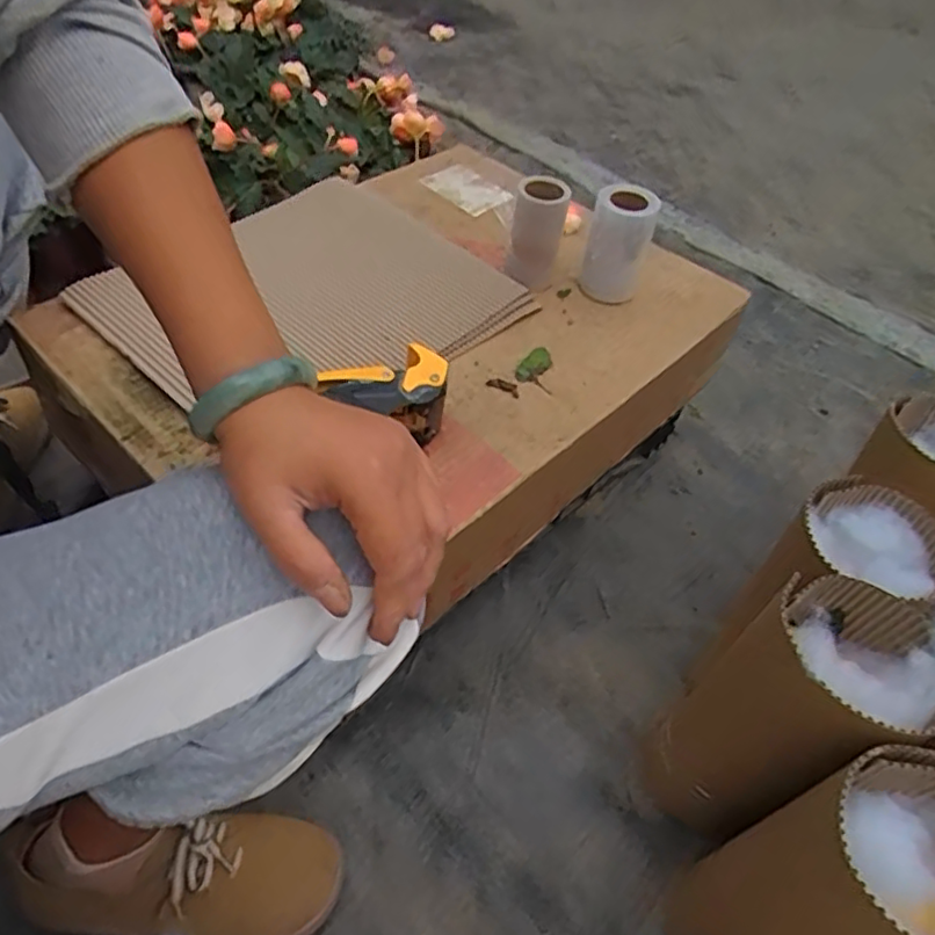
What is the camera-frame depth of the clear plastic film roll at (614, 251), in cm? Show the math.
Edge pixels: (634, 184), (604, 303)
Real size parallel to the image plane: about 12.0 cm
Size in pixels = sqrt((634 - 604)^2 + (303 - 184)^2) = 123 px
Focal length: about 700 px
Distance = focal length * real size / size in pixels = 700 * 12.0 / 123 = 68.3 cm
